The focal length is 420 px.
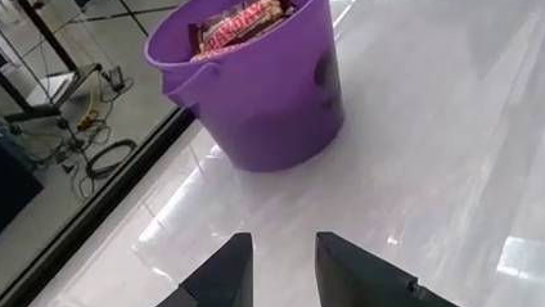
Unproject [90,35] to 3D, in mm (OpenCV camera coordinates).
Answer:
(-1769, -1147, 4016)

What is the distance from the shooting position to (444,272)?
0.227m

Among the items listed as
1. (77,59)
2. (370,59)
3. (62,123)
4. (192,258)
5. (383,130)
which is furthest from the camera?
(77,59)

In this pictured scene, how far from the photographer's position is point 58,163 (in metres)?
2.369

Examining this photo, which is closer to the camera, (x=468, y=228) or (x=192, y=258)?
(x=468, y=228)

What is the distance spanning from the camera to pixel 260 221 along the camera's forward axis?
11.89 inches

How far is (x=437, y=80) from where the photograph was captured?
35.2cm

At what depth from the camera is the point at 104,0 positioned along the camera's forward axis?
4.657 metres

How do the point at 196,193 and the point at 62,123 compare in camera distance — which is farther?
the point at 62,123

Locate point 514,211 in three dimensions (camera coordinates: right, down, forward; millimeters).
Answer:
(136, 33, 241)

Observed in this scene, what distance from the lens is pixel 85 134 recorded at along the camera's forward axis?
253.3cm

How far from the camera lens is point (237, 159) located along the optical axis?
0.339 meters

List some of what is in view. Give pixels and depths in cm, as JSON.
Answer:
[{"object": "purple bucket", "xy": [260, 72], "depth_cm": 26.9}]

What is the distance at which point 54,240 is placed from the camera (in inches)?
13.84

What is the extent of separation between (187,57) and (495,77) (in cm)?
24.5

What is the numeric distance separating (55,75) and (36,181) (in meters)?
1.145

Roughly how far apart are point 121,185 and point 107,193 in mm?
16

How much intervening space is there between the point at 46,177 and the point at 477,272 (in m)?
2.510
